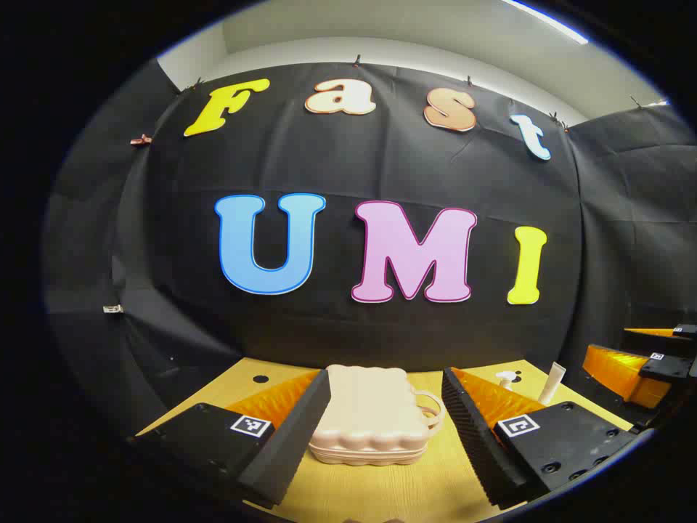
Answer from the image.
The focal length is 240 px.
Operator: Checking: how far is point (284, 205) from my camera right now in cm?
Robot: roughly 64.5 cm
Operator: Checking: how far is point (478, 163) from my camera right now in cm?
Robot: roughly 65.2 cm
Operator: Checking: how far is point (512, 322) from my camera right now in cm?
Robot: roughly 65.2 cm
Operator: Checking: how far is point (316, 194) from my camera right now in cm?
Robot: roughly 65.4 cm
